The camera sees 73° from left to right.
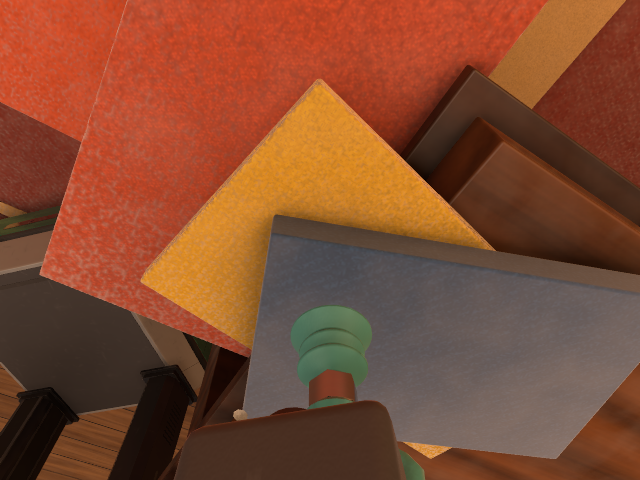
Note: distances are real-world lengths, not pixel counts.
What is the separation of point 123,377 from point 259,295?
1000 mm

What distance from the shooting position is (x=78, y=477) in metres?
1.81

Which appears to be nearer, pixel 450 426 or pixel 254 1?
pixel 254 1

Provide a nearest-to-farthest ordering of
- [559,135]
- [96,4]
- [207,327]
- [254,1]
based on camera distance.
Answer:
[254,1] → [559,135] → [207,327] → [96,4]

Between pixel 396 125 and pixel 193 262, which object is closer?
pixel 193 262

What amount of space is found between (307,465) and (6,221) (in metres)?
1.25

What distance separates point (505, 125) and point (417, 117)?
0.06 metres

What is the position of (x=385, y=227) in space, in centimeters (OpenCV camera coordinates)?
(3.7, -0.7, 24.1)

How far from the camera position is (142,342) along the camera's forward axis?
1029mm

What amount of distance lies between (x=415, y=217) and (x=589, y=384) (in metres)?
0.17

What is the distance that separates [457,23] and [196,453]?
0.888 ft

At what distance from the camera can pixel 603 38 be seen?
88.7cm

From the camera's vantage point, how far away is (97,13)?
1.471 feet

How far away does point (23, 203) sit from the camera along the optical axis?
108.8 cm

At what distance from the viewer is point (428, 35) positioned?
260mm

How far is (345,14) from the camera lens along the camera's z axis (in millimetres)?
254

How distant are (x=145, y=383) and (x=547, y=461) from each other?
0.96 m

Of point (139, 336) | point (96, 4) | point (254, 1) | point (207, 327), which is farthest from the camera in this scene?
point (139, 336)

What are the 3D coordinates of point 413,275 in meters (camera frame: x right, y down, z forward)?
(0.050, 0.019, 0.232)

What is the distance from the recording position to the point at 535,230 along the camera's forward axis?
259 mm

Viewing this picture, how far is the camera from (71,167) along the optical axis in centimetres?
103.6

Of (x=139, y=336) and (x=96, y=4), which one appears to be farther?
(x=139, y=336)

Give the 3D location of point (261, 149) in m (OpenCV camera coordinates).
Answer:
(-0.029, -0.045, 0.216)
